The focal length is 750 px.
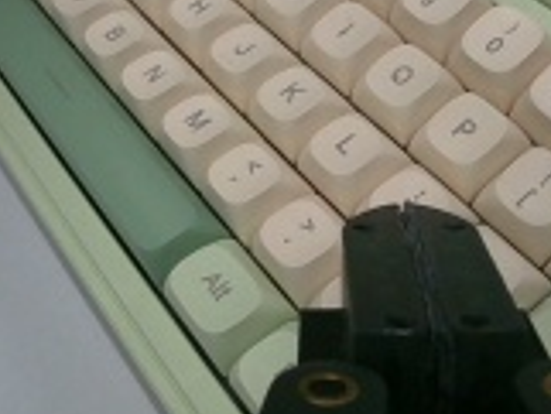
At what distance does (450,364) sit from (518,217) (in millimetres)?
65

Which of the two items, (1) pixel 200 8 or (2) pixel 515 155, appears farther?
(1) pixel 200 8

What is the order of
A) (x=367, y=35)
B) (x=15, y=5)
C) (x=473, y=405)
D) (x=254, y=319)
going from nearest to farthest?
(x=473, y=405), (x=254, y=319), (x=367, y=35), (x=15, y=5)

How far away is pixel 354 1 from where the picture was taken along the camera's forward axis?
173 millimetres

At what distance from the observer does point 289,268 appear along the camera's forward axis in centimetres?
13.8

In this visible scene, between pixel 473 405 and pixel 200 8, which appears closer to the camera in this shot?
pixel 473 405

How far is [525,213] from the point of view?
13.0cm

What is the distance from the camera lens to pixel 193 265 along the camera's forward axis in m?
0.144

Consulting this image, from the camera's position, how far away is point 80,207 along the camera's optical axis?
0.539ft

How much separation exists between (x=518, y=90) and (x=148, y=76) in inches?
3.22

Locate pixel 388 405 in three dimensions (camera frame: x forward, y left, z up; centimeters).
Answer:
(6.8, -1.1, -1.8)

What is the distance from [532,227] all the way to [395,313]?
0.061m

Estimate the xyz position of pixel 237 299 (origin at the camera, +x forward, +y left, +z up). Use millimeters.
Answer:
(138, 7, -17)

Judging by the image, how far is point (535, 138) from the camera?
0.140 m

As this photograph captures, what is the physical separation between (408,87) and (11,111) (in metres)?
0.097

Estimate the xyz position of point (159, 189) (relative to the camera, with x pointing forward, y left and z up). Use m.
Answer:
(0.156, 0.024, 0.003)

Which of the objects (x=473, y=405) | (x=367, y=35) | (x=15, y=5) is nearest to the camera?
(x=473, y=405)

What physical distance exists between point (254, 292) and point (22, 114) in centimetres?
8.2

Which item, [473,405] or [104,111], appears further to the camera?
[104,111]

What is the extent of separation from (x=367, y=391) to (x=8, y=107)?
14.5 cm

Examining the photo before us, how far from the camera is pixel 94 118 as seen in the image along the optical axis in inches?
6.74

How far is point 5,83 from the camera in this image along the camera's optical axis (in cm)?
19.1

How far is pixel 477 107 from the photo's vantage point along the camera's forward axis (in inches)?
5.67
